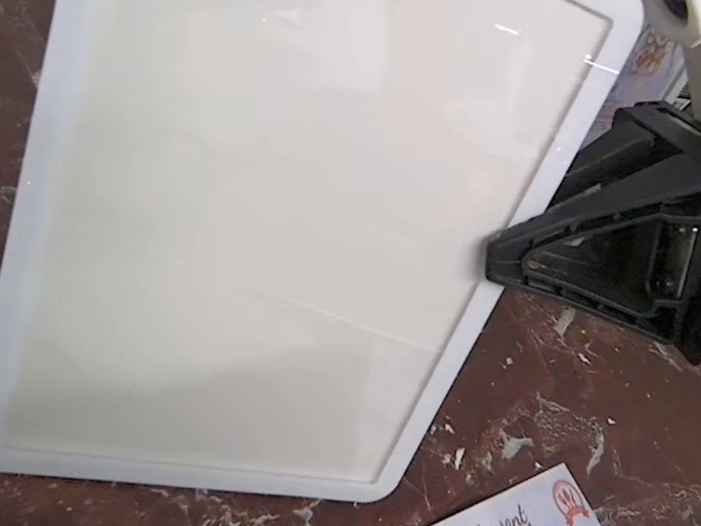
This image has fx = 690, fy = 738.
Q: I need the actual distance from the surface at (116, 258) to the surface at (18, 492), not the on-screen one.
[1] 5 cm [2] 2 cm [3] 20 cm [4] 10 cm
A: 4
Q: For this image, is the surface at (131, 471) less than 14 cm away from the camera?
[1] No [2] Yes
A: 1
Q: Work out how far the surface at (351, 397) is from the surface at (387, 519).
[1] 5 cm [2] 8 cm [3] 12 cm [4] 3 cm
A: 2
